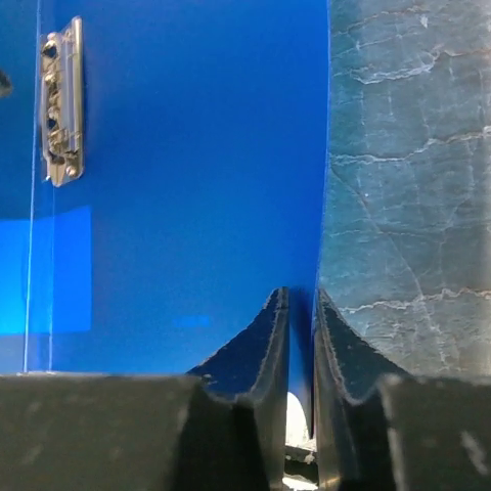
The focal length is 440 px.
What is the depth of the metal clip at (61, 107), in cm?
28.4
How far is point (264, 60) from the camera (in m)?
0.23
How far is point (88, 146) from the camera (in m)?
0.26
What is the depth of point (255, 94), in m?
0.23
